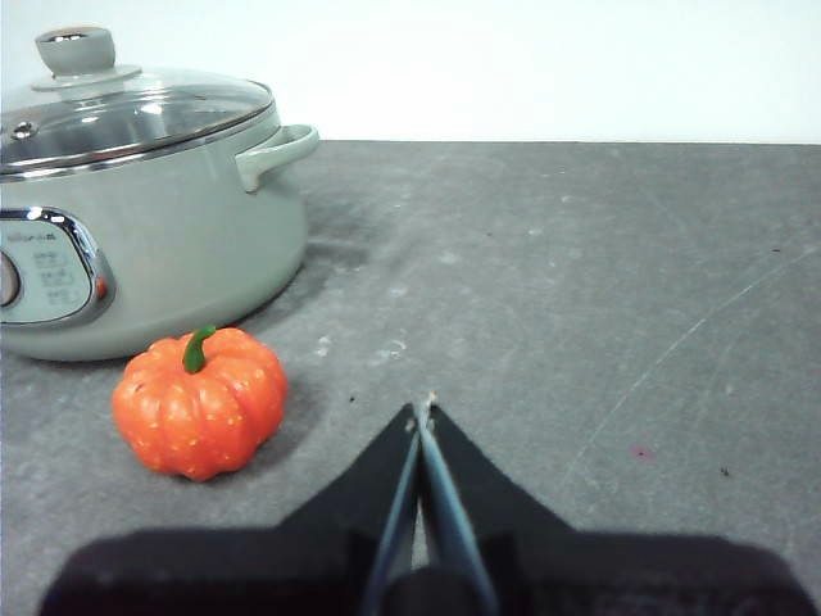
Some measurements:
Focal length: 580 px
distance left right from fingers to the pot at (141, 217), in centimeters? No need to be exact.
Estimate: 16 centimeters left.
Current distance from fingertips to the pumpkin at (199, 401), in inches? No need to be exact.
Close to 7 inches.
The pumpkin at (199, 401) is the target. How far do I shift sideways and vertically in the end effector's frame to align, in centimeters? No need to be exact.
The gripper should go 10 centimeters left and 7 centimeters down.
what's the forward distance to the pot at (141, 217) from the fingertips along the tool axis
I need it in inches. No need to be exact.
Roughly 8 inches.
